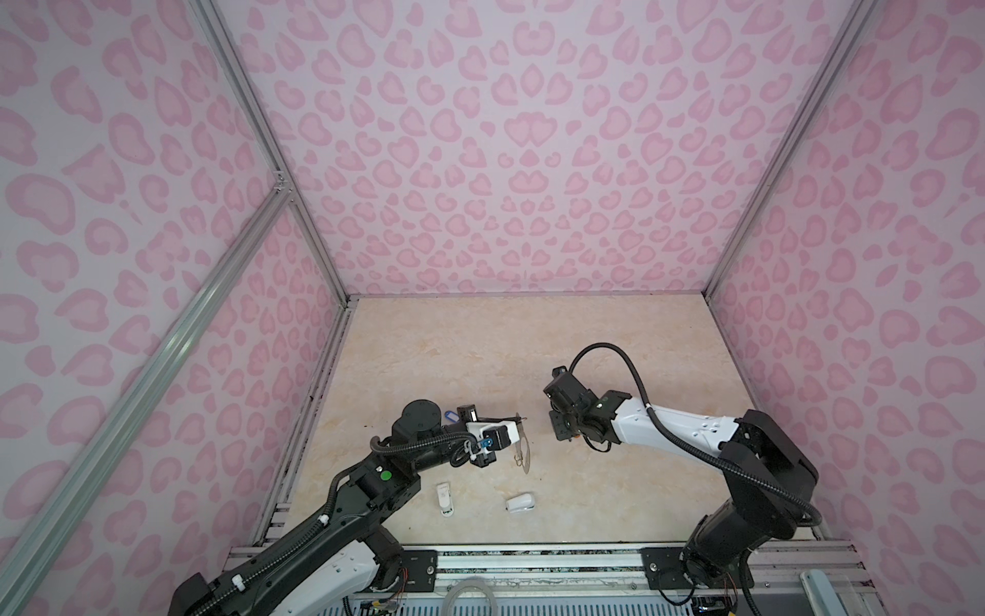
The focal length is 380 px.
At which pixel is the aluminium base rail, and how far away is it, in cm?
(520, 570), 76.3 cm
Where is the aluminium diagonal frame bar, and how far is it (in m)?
(178, 329), 0.637 m
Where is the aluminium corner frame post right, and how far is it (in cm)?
(861, 9), 69.2 cm
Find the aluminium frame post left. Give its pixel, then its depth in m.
(233, 59), 0.740 m
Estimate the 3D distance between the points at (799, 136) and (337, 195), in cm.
109.8
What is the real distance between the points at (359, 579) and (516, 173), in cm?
89.6
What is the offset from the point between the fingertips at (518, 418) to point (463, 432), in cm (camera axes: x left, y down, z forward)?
9.3, 0.7, -7.1
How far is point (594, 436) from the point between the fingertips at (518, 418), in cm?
13.6
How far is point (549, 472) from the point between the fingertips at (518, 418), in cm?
25.7
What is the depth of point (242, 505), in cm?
81.8
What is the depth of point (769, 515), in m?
0.455
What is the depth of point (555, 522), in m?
0.810
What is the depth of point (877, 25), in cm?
69.2
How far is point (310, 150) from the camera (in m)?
0.905
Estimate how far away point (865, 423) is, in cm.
75.1
